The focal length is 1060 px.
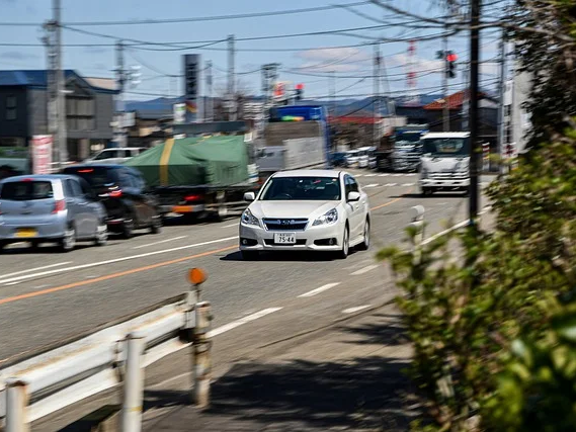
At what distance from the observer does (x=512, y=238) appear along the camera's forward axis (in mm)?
4655

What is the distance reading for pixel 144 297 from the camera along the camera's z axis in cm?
1421

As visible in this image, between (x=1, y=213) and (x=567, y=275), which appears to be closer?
(x=567, y=275)

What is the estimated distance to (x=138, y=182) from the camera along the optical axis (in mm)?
26975

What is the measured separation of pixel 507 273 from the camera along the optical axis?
14.1 feet

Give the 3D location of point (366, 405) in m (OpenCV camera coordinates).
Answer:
(0.56, 1.34, 7.50)

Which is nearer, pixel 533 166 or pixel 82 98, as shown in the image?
pixel 533 166

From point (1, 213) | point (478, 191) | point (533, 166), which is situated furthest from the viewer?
point (1, 213)

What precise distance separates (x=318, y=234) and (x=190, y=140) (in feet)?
50.0

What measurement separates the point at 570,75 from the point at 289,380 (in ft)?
12.0

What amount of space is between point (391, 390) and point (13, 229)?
49.8ft

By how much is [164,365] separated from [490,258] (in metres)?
5.62

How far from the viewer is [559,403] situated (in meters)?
2.08

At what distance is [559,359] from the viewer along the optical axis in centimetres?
212

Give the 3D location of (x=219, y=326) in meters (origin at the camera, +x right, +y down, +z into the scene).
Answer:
(-0.75, 1.21, 11.61)

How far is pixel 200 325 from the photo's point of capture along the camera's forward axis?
7.55 meters

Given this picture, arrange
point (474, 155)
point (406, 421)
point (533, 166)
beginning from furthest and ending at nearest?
point (474, 155) > point (406, 421) > point (533, 166)

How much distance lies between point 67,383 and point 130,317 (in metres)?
1.19

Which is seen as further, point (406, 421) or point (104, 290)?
point (104, 290)

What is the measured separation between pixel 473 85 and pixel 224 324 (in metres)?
3.86

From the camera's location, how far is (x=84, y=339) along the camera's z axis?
568 centimetres

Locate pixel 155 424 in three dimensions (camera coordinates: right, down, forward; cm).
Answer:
(-88, 138, 703)

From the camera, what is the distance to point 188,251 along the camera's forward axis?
21511mm
